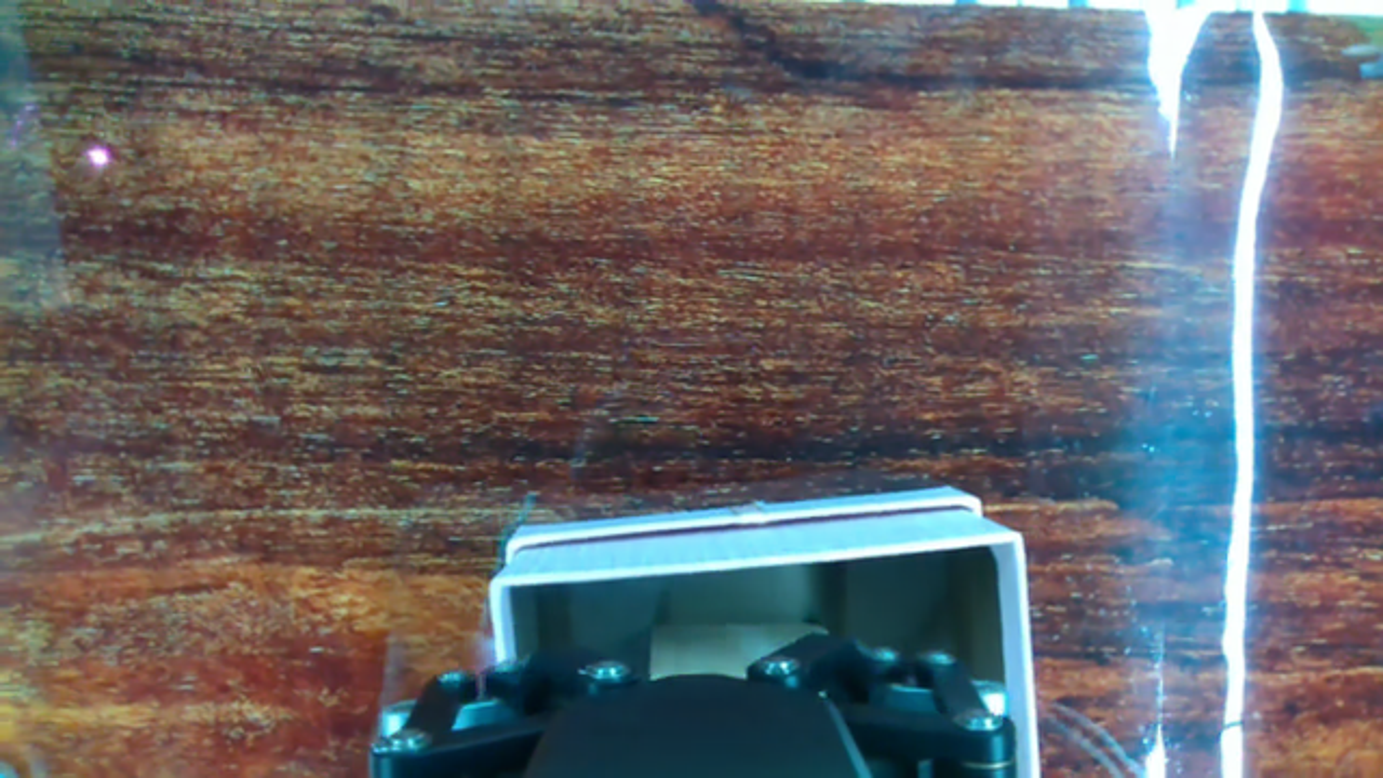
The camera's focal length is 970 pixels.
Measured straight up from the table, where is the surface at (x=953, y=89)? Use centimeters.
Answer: 0.0 centimeters
